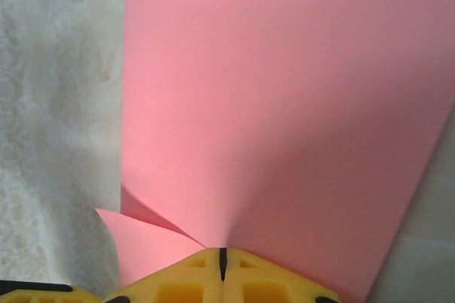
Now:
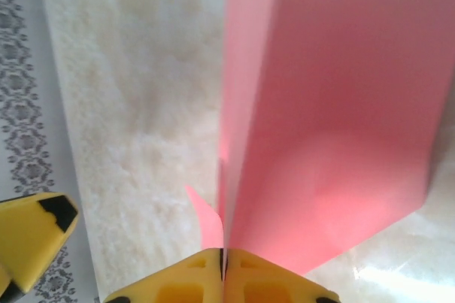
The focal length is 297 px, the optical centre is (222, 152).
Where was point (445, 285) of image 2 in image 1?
out of view
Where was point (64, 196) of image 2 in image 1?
moved
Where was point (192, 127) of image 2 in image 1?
[81, 102]
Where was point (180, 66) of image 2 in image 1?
[71, 10]
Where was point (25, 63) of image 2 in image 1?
out of view
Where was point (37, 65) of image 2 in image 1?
out of view
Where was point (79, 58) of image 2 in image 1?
out of view
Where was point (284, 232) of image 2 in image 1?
hidden
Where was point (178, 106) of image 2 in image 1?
[67, 69]
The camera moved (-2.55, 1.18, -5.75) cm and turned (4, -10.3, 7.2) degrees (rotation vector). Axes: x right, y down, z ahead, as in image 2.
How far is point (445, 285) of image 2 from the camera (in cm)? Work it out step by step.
Match in image 1: out of view, so can't triangulate
Depth by eye ≈ 11.1 cm
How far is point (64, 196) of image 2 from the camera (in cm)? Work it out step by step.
Match in image 1: it moved, so can't triangulate
Depth by eye ≈ 17.2 cm
